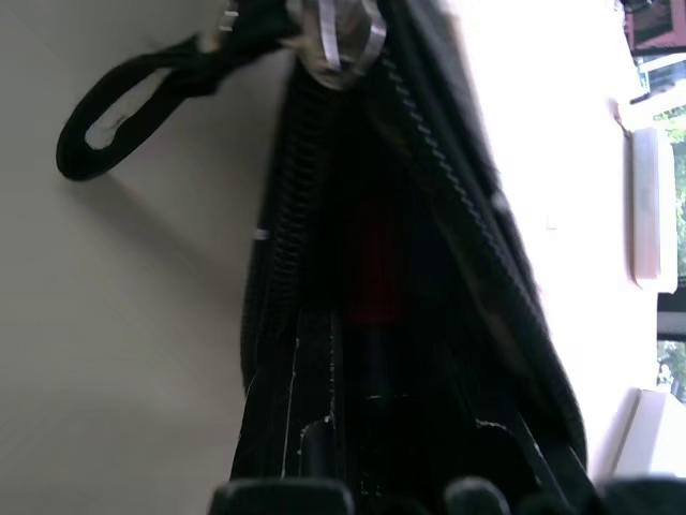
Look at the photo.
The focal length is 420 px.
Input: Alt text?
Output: An open black zippered pouch with a fabric loop lies on a pale surface, with gripper fingers at the bottom edge.
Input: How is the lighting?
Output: Dark inside the pouch, overexposed at right
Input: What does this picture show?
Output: A close-up of an unzipped dark pouch on a light tabletop, with something reddish in its shadowy interior and a bright window area off to the right.
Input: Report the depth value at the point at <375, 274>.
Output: I'd say 7.6 centimetres.
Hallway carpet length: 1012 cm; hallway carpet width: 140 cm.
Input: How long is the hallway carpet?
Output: 1012 cm
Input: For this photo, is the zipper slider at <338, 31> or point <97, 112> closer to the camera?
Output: That would be the zipper slider at <338, 31>.
